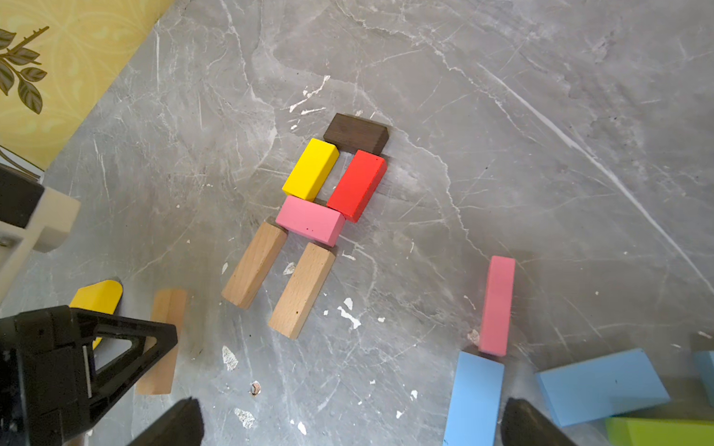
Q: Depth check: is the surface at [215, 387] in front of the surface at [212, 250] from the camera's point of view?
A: Yes
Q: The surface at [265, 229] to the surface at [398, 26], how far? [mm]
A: Approximately 267 millimetres
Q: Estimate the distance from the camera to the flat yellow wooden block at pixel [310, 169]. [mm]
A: Approximately 311 millimetres
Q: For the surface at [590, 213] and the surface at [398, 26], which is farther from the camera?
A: The surface at [398, 26]
